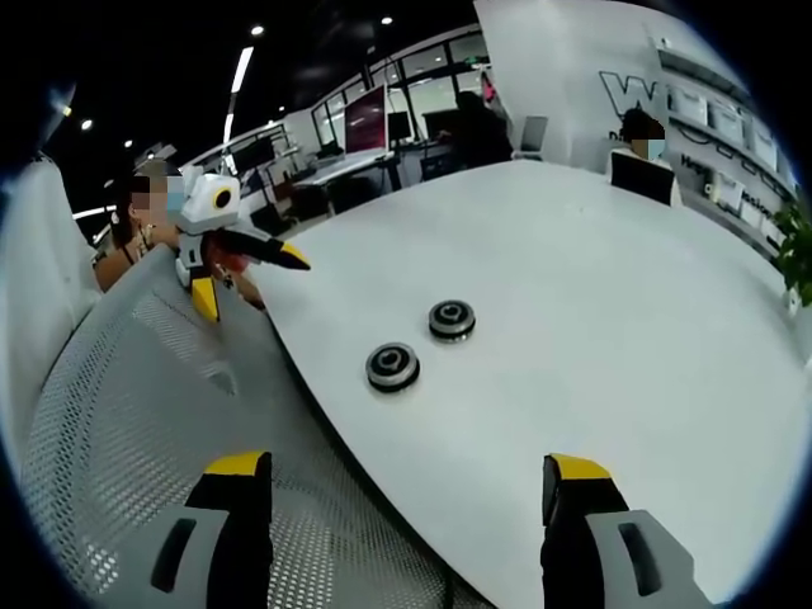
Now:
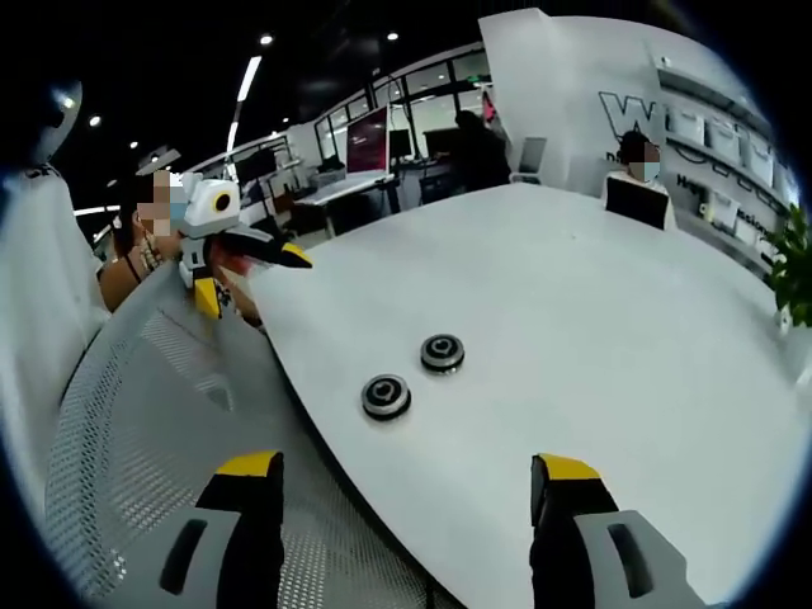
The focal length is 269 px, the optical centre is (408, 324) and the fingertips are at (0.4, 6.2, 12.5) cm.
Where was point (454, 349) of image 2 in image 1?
[464, 315]
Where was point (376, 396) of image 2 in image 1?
[381, 366]
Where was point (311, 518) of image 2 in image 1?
[316, 501]
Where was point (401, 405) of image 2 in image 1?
[409, 375]
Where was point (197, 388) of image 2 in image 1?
[197, 372]
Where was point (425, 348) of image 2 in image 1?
[433, 314]
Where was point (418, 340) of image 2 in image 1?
[425, 307]
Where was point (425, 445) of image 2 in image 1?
[433, 418]
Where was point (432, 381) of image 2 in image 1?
[441, 349]
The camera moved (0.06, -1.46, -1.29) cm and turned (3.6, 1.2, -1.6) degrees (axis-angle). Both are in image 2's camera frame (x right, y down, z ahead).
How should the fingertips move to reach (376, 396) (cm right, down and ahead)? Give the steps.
Same point in image 1: (381, 366)
Lens distortion: too large to triangulate
Depth ≈ 22.8 cm
Right of the camera ≈ -2.9 cm
Down from the camera ≈ 6.3 cm
From the fingertips = (right, down, depth) − fingertips = (-2.9, 6.3, 22.8) − (0.4, 6.2, 12.5) = (-3.3, 0.1, 10.3) cm
Between the fingers? no
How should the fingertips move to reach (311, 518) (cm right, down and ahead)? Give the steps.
Same point in image 1: (316, 501)
Lens distortion: too large to triangulate
Depth ≈ 14.9 cm
Right of the camera ≈ -7.1 cm
Down from the camera ≈ 14.1 cm
From the fingertips = (right, down, depth) − fingertips = (-7.1, 14.1, 14.9) − (0.4, 6.2, 12.5) = (-7.5, 7.9, 2.4) cm
Between the fingers? no
